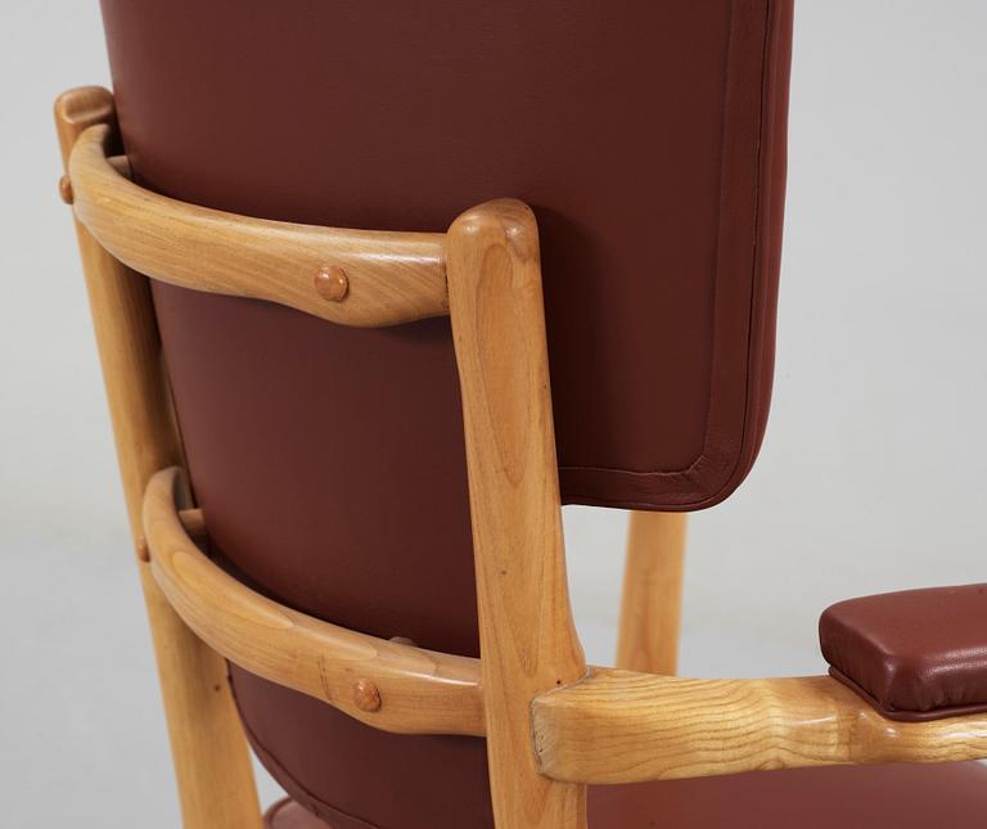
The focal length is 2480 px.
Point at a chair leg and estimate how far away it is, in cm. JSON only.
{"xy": [652, 593], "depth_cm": 269.4}
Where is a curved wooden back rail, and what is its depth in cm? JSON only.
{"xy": [256, 249], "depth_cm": 175.7}
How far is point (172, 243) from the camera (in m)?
1.816
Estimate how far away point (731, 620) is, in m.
3.626
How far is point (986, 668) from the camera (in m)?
1.725
